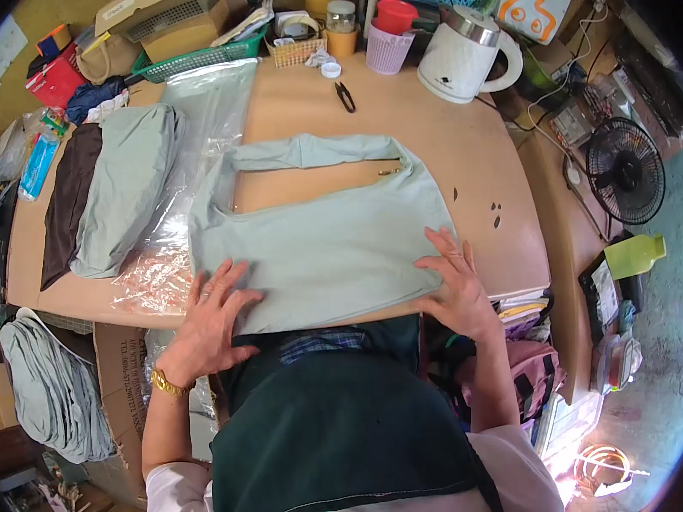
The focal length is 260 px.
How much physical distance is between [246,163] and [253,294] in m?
0.201

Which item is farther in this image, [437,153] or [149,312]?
[437,153]

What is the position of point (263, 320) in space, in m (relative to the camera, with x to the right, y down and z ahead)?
(-0.101, 0.085, 0.326)

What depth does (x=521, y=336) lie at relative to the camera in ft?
1.682

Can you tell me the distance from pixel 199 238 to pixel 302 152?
0.673 feet

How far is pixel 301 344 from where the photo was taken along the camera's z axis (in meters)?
0.394

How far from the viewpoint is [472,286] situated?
11.97 inches

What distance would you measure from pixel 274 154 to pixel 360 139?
135 millimetres

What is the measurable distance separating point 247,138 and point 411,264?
349 mm

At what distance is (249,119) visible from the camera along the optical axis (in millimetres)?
416

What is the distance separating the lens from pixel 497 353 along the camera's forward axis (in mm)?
292

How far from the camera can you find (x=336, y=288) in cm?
35.5

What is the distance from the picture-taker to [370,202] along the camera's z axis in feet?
1.265

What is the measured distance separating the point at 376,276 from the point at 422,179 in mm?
176

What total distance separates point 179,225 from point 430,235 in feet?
1.272

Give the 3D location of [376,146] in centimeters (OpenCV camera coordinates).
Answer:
(5.8, -17.5, 39.0)

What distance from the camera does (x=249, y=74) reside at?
1.433ft

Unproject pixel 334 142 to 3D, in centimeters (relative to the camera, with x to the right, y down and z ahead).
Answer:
(-0.9, -17.7, 38.4)

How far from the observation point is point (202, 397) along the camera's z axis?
2.086ft
